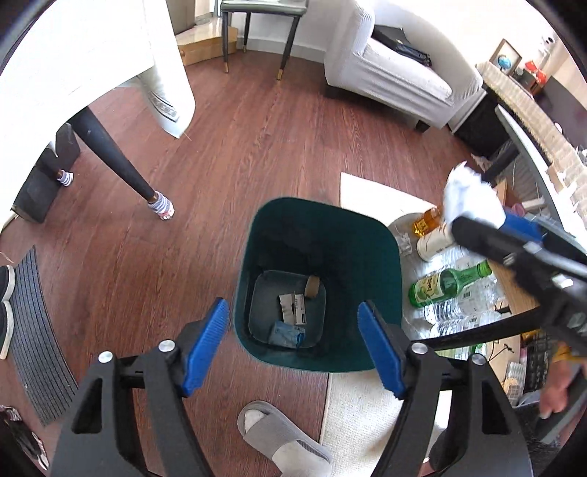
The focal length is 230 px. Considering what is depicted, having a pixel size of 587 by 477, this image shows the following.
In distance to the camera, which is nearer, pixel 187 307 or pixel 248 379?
pixel 248 379

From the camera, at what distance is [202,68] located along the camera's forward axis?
0.920 metres

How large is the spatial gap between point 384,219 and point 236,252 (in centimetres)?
47.5

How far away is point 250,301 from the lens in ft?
1.664

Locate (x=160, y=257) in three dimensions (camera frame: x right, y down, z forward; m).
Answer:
(-0.337, 0.035, 0.509)

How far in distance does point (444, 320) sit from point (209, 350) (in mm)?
520

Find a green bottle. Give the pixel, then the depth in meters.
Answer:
(448, 283), 0.355 meters

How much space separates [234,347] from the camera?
0.465m

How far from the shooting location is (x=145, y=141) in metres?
0.645

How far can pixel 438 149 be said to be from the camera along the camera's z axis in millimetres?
1010

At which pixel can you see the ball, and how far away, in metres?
[471,196], 0.090 metres

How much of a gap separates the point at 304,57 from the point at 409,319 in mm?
1610

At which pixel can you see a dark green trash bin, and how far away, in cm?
(378, 239), 34.2 cm

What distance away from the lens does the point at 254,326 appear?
48.9 centimetres

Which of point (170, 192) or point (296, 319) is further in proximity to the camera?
point (170, 192)

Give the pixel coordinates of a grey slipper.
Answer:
(283, 437)

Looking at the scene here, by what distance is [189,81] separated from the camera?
2.768 feet

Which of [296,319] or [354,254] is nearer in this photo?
[354,254]

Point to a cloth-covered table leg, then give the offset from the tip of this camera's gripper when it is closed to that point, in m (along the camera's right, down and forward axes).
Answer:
(114, 154), offset (-0.322, -0.196, 0.161)

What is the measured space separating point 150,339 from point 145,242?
10.07 inches

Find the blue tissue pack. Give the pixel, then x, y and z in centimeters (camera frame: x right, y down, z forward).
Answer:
(284, 332), at (-1.5, 20.0, 47.8)

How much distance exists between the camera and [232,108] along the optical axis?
2.578 ft

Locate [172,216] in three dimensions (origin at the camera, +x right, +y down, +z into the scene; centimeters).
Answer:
(-32.8, -7.3, 55.9)
